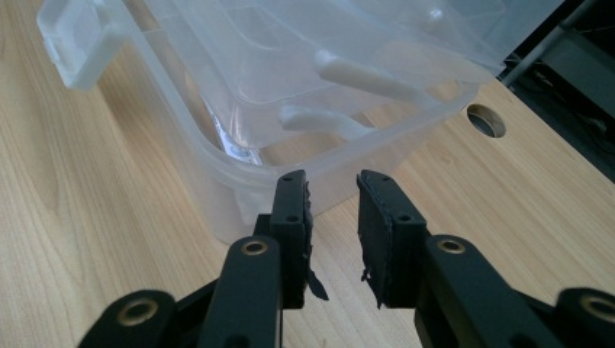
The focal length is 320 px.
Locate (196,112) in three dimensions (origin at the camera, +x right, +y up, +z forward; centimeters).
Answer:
(-8.9, 5.0, 25.5)

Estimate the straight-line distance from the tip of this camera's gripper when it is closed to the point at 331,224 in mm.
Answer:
127

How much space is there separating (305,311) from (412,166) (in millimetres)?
161

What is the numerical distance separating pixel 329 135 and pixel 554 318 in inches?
9.07

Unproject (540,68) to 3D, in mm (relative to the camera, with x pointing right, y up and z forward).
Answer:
(1226, 552, 1642)

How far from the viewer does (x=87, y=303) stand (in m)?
0.173

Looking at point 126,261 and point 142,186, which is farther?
point 142,186

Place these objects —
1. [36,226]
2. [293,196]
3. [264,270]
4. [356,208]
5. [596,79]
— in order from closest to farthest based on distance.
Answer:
[264,270] → [293,196] → [36,226] → [356,208] → [596,79]

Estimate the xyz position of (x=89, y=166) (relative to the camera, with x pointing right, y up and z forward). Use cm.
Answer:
(-14.7, 0.5, 21.2)

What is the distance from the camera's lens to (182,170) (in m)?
0.228

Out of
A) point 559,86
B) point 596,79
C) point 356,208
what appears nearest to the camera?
point 356,208

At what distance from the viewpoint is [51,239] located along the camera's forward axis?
184 mm

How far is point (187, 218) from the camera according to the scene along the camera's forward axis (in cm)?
21.1

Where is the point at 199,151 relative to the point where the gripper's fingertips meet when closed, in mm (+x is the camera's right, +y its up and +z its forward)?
(-51, 15, 12)

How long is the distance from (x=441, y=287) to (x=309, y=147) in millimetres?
213

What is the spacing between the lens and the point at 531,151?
344mm

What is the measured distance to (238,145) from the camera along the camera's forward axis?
247 mm

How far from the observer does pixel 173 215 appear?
0.689 ft

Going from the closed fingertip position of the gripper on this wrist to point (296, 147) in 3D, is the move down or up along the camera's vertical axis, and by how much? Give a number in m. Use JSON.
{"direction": "up", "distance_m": 0.029}

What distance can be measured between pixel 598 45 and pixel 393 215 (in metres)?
1.741

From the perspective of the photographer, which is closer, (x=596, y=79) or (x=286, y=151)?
(x=286, y=151)

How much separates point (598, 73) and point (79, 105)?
1.707 m

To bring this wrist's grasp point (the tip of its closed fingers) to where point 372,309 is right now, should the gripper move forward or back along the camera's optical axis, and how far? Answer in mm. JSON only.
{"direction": "forward", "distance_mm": 98}

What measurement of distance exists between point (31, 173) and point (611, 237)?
48.7cm

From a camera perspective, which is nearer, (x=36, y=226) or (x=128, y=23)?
(x=128, y=23)

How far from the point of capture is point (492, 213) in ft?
0.923

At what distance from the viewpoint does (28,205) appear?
0.190 meters
